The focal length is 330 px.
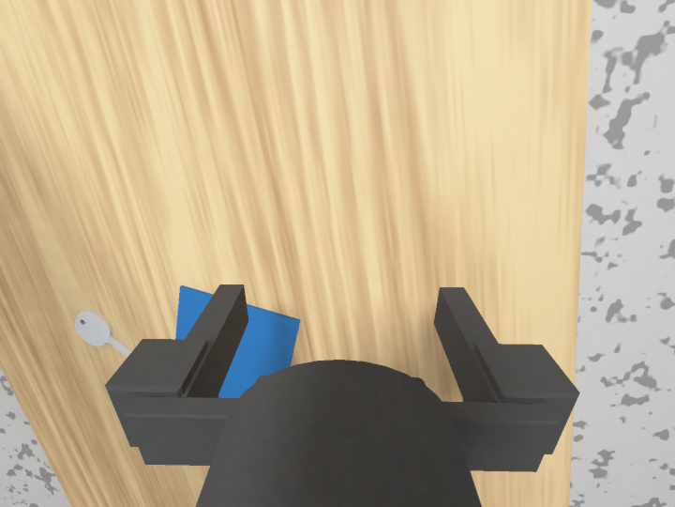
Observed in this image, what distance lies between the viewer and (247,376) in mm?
237

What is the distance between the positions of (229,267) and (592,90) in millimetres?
219

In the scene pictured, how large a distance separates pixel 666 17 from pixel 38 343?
434 millimetres

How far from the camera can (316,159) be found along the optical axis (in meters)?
0.188

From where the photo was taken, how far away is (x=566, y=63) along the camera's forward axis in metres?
0.157

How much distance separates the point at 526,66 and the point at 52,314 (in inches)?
13.69

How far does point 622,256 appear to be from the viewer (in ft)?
0.587

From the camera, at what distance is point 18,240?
0.235 m

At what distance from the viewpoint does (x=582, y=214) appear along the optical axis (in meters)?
0.176

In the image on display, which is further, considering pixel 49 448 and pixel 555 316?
pixel 49 448

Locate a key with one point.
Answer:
(98, 330)

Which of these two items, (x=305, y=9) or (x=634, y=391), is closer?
(x=305, y=9)

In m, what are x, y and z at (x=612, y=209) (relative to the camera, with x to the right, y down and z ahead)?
(0.143, -0.023, 0.173)

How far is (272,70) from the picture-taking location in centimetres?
17.7

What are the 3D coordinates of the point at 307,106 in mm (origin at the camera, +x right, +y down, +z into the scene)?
(-17, -80, 180)

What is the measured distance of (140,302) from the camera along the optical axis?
0.235 meters

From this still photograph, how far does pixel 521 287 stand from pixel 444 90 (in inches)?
4.61

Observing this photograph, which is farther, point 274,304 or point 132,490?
point 132,490
